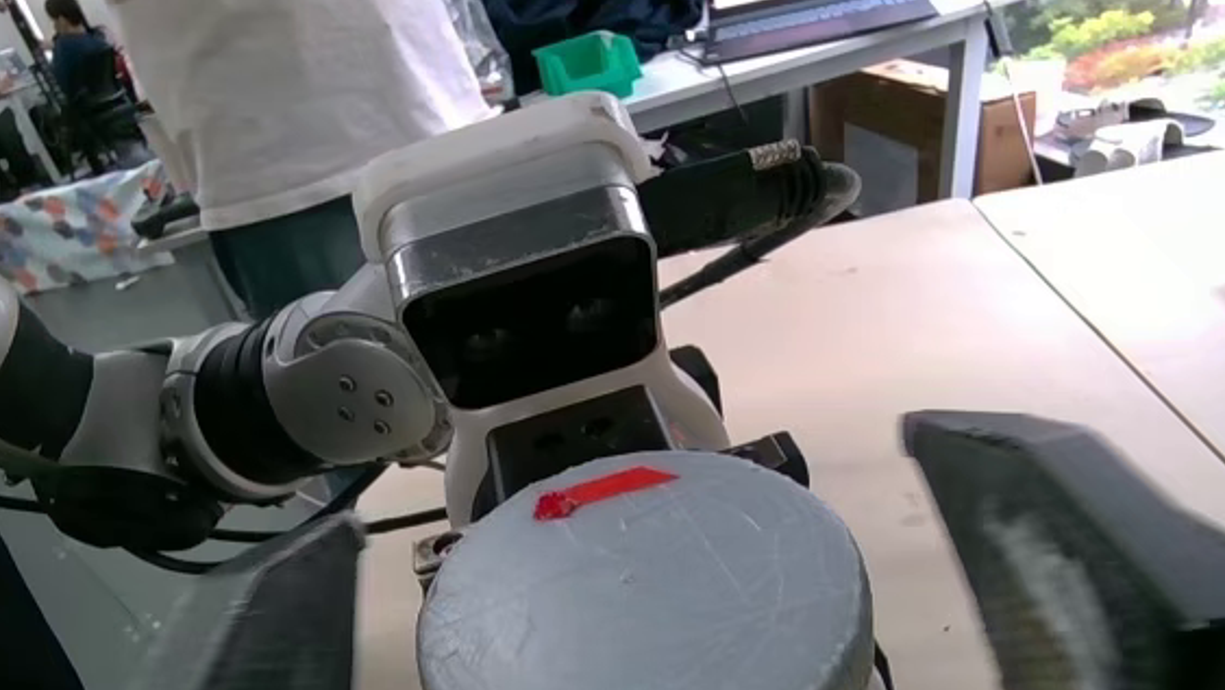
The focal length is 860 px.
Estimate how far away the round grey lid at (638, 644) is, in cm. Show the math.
True size ≈ 4.5 cm
Edge pixels: (418, 660), (870, 629)
Size in the image = √((870 − 418)² + (660 − 629)²) = 453 px
Depth = focal length × true size ÷ size in the image = 860 × 4.5 ÷ 453 = 8.5 cm
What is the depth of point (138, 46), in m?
0.92
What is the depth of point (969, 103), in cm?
121.6
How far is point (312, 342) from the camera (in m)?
0.26
